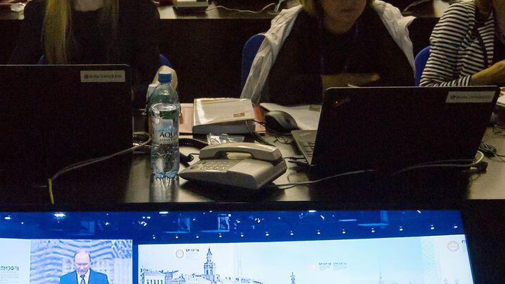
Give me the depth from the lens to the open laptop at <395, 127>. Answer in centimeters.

The depth is 178.8 cm.

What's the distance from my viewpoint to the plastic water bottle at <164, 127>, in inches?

Around 74.0 in.

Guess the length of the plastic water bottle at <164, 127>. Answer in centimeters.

I'd guess 20.8 cm.

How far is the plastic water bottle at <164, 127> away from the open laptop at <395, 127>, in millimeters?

I get 443 mm.

